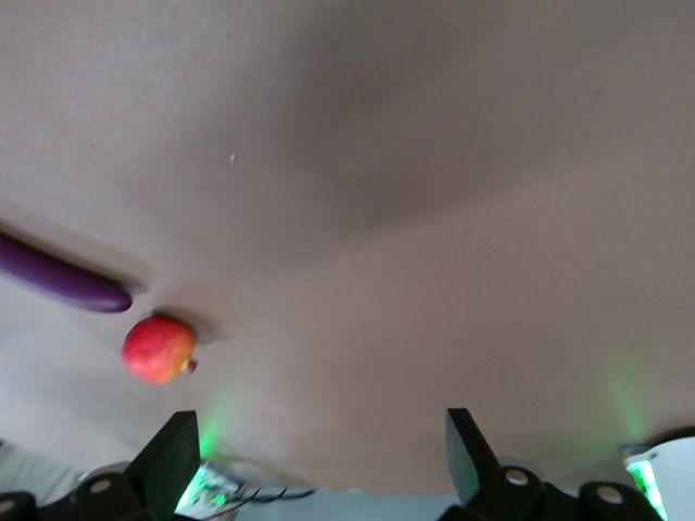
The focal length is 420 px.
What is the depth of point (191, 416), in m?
0.14
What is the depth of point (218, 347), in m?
0.55
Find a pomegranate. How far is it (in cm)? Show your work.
Location: (159, 347)
Opposite edges: (133, 374), (184, 324)
Apparent span = sqrt((184 - 133)**2 + (374 - 324)**2) = 71 px
Real span ~ 8.0 cm
Depth = focal length * real span / apparent span = 420 * 8.0 / 71 = 47.3 cm
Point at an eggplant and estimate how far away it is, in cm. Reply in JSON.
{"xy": [60, 280], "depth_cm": 44.2}
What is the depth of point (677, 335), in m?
0.37
